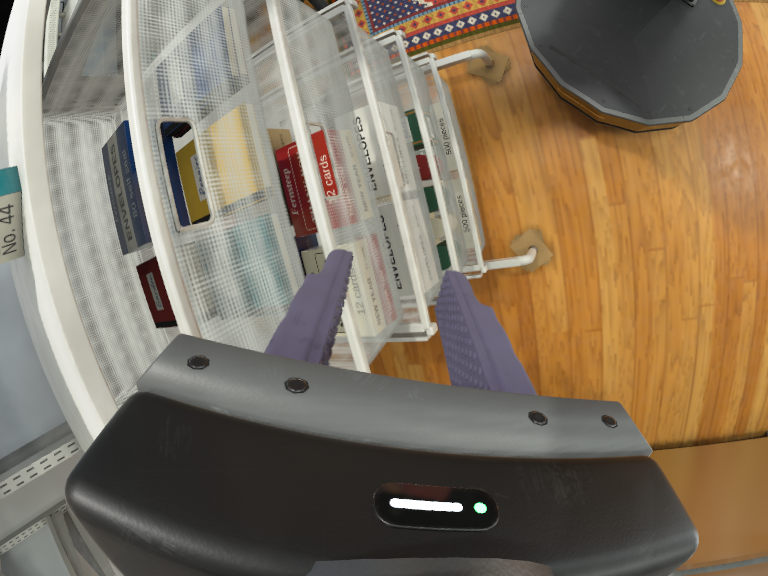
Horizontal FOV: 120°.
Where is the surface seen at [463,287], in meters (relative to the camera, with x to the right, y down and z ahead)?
(0.036, 0.000, 0.162)

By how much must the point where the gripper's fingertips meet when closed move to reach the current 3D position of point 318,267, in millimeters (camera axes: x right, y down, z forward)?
(-100, -27, 337)

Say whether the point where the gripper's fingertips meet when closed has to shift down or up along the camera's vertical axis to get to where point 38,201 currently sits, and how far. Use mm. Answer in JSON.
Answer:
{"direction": "up", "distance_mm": 57}

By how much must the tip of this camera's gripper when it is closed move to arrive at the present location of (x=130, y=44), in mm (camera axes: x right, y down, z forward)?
(-197, -181, 1)

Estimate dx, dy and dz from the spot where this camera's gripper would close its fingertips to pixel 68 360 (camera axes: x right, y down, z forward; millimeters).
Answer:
(-239, 57, 12)

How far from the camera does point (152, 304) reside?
515 millimetres

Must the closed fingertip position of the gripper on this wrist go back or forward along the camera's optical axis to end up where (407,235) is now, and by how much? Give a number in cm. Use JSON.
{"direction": "forward", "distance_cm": 36.3}

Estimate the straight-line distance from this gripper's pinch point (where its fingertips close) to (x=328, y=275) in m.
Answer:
0.050

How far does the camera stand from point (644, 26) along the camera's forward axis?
534 millimetres

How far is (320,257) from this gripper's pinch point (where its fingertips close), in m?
0.346

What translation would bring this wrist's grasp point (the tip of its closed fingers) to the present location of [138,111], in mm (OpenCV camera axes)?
(-181, -123, 16)

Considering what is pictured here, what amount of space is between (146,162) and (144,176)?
1.0 cm

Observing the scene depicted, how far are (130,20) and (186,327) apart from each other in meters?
0.247

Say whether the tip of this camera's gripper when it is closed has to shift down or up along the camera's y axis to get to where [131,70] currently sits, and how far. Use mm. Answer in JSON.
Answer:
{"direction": "up", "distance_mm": 157}

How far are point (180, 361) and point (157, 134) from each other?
0.246 m

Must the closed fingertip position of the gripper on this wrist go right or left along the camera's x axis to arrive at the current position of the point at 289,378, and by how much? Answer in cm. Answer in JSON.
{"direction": "left", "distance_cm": 2.4}

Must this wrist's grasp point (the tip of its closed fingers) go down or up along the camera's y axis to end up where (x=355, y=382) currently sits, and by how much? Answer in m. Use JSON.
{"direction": "down", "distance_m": 0.022}

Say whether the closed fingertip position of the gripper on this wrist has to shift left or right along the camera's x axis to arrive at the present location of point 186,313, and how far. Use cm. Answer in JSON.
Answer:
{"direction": "left", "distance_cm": 14.5}

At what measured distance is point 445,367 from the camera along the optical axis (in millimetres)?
1361

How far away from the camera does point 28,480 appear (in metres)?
0.338
